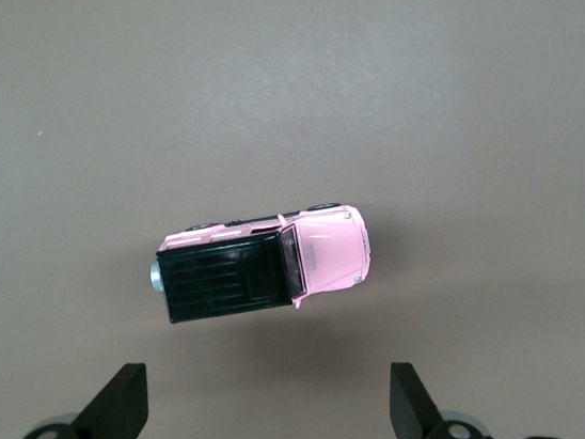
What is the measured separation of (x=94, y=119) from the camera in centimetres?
27.0

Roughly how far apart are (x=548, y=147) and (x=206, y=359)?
0.880 feet

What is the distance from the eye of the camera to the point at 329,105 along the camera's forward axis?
26.4cm

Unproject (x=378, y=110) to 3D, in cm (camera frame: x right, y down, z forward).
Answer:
(5.5, -7.0, 26.4)

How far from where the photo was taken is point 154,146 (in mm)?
271

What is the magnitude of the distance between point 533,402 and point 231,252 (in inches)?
9.30

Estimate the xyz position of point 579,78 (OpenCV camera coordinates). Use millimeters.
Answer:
(182, -89, 258)

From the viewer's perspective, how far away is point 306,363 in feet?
0.942

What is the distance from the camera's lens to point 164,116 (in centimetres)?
26.8

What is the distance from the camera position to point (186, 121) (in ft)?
0.880

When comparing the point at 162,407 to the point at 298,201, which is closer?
the point at 298,201

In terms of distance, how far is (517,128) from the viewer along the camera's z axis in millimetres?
263

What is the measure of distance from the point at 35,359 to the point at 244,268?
0.596 feet

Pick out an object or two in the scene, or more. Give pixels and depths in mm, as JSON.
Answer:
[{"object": "jeep", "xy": [261, 265], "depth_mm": 230}]

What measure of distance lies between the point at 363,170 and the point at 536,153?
0.112m

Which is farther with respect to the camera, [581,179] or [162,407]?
[162,407]

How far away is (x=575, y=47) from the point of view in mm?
255

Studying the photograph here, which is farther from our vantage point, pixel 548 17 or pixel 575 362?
pixel 575 362
